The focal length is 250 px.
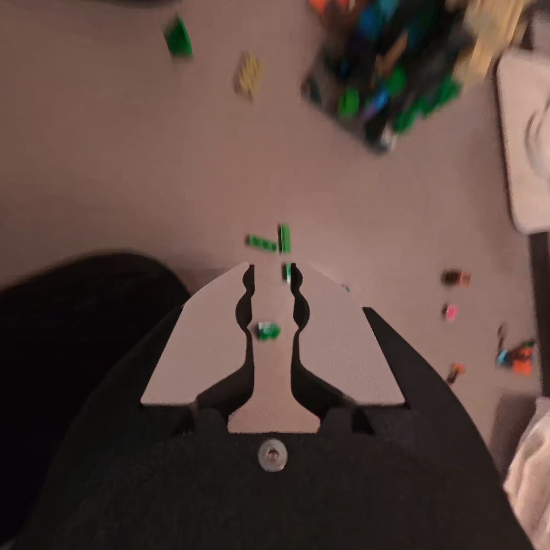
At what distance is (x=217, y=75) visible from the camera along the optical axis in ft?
0.64

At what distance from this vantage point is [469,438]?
0.181 ft

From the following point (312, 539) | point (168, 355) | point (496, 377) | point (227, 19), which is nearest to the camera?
point (312, 539)

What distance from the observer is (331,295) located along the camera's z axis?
0.10 metres

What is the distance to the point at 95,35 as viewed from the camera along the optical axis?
16.8cm

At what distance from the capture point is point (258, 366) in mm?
197

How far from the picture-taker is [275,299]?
0.20 m

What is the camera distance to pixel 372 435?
55mm

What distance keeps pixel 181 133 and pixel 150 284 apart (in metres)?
0.11

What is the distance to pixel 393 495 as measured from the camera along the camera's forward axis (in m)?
0.04

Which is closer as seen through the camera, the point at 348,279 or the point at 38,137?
the point at 38,137

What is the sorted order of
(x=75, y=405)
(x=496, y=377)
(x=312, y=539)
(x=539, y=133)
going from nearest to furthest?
(x=312, y=539) → (x=75, y=405) → (x=496, y=377) → (x=539, y=133)

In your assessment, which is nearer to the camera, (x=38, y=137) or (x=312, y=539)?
(x=312, y=539)

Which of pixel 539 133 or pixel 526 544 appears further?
pixel 539 133

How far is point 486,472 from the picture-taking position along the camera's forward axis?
0.163 feet

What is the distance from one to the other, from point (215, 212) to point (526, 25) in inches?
19.66

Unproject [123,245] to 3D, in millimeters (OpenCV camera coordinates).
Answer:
(-103, -19, 168)

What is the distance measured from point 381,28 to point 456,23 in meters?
0.08

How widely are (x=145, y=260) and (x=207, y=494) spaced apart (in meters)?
0.15

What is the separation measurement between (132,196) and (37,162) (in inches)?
2.15

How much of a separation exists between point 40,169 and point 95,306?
9.4 cm

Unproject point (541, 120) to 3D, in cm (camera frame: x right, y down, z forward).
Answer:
(34.8, -20.1, 33.3)

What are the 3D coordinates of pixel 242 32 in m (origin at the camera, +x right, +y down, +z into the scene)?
(-0.026, -0.194, 0.205)
